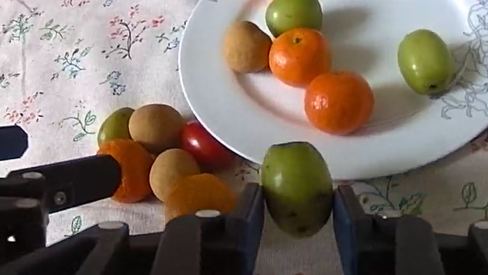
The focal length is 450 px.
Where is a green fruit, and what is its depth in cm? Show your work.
Pixel: (296, 187)
Edge pixels: (286, 143), (310, 236)
Apparent size = sqrt((310 - 286)**2 + (236 - 143)**2) = 96 px
True size ~ 3.1 cm
Distance from the camera = focal length * true size / apparent size = 450 * 3.1 / 96 = 14.5 cm
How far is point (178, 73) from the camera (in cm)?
27.3
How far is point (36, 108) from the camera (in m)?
0.286
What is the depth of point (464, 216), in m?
0.182
